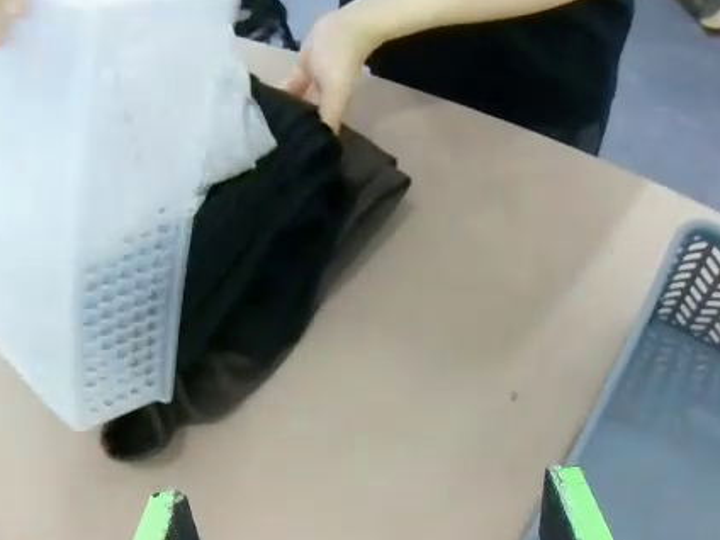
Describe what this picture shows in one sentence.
A person's hand reaches toward dark folded fabric on a beige table, with a white perforated plastic basket tilted over it on the left and a grey-blue basket on the right.

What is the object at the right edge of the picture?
It is a grey-blue plastic basket with slotted holes in its side.

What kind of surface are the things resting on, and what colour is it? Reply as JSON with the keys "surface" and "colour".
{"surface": "table", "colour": "beige"}

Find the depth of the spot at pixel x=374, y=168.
roughly 516 millimetres

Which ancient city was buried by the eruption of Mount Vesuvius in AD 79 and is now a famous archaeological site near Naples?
The city was Pompeii.

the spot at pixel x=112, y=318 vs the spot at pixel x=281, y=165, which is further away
the spot at pixel x=281, y=165

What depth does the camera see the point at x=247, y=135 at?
roughly 417 millimetres

